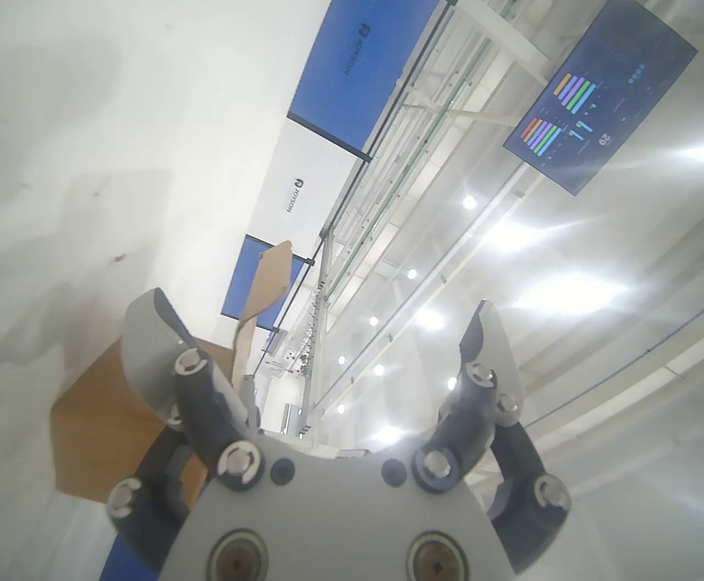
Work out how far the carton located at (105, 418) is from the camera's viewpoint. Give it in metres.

Roughly 0.120 m

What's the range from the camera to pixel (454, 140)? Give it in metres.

Roughly 4.865 m

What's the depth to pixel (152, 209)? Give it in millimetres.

Roughly 138 mm

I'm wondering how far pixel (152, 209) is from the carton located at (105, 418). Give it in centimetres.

Roughly 10.8 cm

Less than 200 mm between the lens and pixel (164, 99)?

Yes

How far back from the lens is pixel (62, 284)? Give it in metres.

Roughly 0.094 m

